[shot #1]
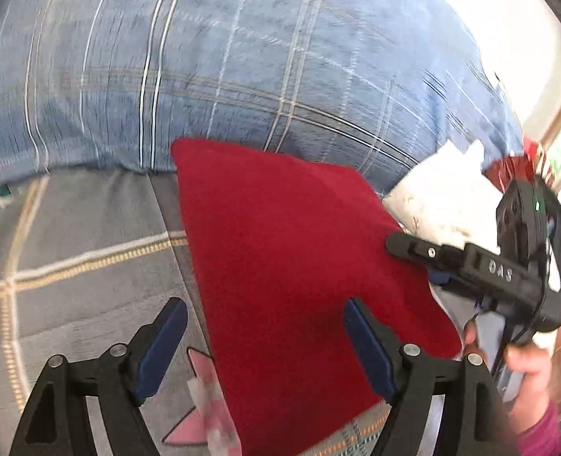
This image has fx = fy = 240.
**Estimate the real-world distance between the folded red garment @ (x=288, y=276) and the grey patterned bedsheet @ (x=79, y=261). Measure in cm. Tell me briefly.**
About 16.4 centimeters apart.

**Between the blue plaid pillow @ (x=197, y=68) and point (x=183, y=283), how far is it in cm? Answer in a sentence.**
It comes to 20.4 centimeters.

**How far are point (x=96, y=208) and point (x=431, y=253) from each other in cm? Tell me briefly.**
Roughly 28.4 centimeters.

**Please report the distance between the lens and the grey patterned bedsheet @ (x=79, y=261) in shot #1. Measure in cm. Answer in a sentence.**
It's roughly 14.3 centimeters from the lens.

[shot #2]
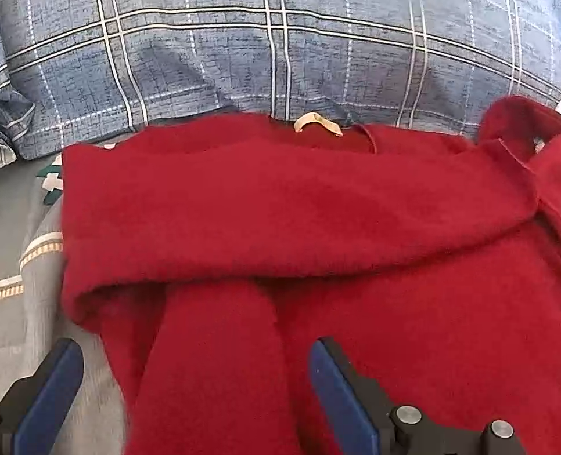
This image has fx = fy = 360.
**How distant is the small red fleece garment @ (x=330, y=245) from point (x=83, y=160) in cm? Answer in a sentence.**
The distance is about 16.0 centimeters.

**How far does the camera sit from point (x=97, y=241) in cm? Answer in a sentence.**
The camera is 15.8 centimeters from point (x=97, y=241).

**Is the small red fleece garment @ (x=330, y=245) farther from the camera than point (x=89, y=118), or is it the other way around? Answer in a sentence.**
The farther one is point (x=89, y=118).

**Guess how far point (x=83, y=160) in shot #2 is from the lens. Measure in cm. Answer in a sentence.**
That's 20.2 centimeters.

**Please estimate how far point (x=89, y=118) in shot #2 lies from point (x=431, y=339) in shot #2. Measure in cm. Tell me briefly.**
Estimated: 33.2 centimeters.

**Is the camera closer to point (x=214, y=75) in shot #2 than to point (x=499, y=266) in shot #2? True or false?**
False.

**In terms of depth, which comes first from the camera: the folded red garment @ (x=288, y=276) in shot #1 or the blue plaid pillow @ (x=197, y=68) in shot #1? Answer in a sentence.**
The folded red garment sits closer.

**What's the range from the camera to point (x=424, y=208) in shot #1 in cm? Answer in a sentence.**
I'd estimate 33.6 centimeters.

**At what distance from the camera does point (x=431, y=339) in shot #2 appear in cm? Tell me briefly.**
About 16.2 centimeters.

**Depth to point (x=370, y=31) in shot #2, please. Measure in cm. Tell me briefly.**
Around 30.3 centimeters.

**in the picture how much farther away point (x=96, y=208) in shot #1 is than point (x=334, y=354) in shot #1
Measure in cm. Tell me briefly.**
Roughly 4.9 centimeters.

